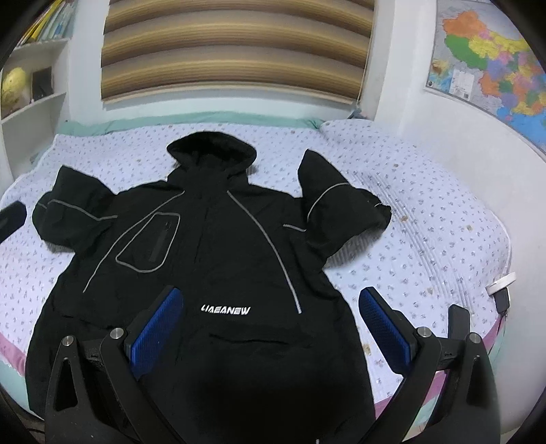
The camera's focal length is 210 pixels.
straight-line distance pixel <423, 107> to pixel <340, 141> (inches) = 19
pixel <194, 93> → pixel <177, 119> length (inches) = 6
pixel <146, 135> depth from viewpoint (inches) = 29
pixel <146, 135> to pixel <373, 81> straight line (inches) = 44
